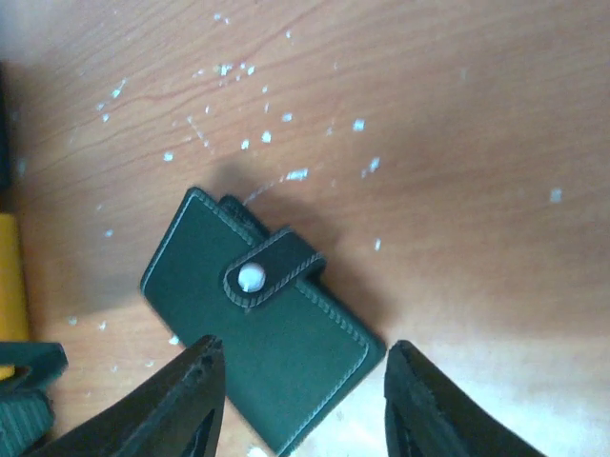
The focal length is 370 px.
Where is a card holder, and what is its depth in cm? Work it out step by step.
Pixel: (299, 351)
Edge pixels: (178, 211), (338, 402)
Size in pixels = √((338 - 178)² + (402 - 211)²) = 249 px
Real size ≈ 10.6 cm
Depth = focal length × real size / size in pixels = 370 × 10.6 / 249 = 15.8 cm
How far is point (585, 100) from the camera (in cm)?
11.9
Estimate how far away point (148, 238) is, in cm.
21.4
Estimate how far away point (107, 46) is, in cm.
22.5
